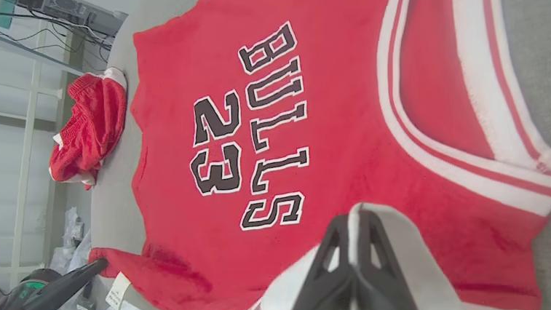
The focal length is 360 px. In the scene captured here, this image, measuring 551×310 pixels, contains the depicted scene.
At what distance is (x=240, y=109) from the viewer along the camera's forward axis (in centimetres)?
30.3

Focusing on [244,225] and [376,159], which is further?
[244,225]

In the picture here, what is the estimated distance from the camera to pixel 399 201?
176 millimetres

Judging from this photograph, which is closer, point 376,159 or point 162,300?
point 376,159

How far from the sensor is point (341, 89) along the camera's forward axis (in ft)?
0.710

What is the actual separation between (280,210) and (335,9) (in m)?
0.137

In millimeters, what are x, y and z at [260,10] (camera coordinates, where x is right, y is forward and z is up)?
(-12, 297, 116)

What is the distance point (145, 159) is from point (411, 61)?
14.33 inches

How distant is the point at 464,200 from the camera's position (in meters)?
0.148

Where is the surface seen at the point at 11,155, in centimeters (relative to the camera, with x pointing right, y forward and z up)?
(-135.7, 212.8, -0.4)

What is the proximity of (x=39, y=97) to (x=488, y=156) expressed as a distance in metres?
2.488

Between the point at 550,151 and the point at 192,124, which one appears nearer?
the point at 550,151

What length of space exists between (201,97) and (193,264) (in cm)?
15.5

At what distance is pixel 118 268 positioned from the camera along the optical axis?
37.5cm

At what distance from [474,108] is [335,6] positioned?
0.118m

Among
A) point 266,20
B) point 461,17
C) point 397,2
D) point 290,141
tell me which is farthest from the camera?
point 266,20

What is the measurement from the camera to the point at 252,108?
11.43 inches

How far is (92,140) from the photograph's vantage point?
58.6 centimetres

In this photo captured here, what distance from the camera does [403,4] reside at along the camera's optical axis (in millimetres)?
188

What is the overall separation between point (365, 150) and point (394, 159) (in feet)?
0.068

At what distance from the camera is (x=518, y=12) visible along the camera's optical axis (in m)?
0.144

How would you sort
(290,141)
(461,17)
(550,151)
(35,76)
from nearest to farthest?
(550,151) < (461,17) < (290,141) < (35,76)

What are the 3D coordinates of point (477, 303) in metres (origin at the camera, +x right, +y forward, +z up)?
(0.087, 0.141, -0.065)
